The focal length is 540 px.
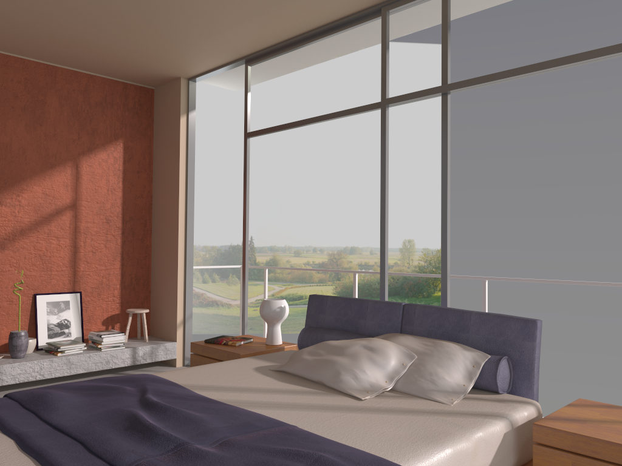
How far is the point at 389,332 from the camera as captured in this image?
11.2ft

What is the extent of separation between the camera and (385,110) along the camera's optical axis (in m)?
4.03

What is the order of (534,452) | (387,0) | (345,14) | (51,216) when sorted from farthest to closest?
(51,216), (345,14), (387,0), (534,452)

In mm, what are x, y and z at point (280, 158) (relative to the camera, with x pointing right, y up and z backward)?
(-1282, 3172, -22966)

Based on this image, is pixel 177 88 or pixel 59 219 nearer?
pixel 59 219

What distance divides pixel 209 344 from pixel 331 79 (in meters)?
20.7

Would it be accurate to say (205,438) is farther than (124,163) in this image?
No

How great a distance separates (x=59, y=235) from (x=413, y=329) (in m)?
3.95

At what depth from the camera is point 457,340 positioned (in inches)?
121

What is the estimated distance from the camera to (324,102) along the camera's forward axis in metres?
23.2

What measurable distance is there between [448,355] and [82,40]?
4.20 metres

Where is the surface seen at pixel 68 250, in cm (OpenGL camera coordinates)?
(-251, -19, -558)

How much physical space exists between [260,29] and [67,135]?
2438mm

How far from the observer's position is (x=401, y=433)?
213 cm

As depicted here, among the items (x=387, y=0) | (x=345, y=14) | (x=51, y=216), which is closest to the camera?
(x=387, y=0)

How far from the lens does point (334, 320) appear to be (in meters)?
3.73

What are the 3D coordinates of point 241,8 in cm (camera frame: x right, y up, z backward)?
(-54, 175, -418)

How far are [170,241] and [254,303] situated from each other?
17.0 metres

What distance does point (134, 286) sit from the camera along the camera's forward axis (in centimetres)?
609

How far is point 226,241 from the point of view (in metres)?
22.7

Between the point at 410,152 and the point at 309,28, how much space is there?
19.5 m

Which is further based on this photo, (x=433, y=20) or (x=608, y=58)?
(x=433, y=20)

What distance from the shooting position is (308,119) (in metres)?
4.66
